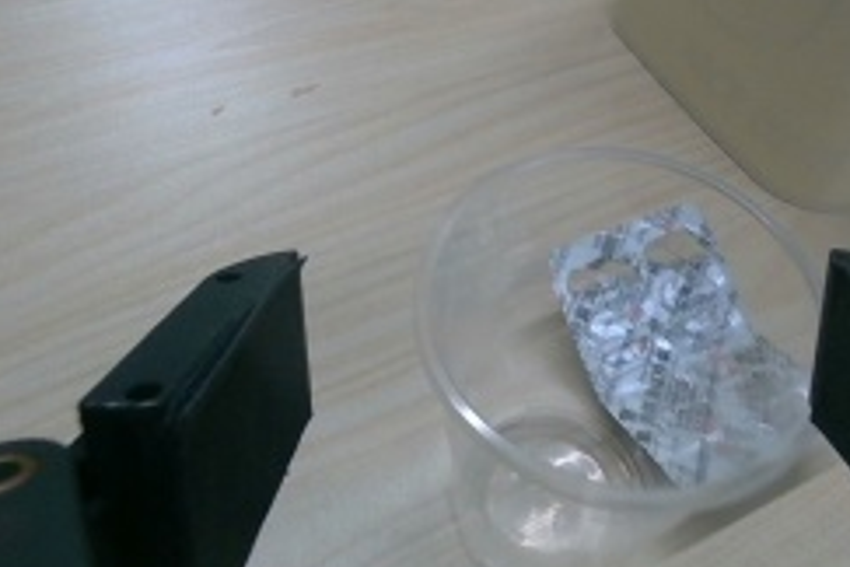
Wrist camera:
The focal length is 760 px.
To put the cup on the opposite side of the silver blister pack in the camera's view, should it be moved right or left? right
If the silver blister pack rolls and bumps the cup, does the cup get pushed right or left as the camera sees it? left
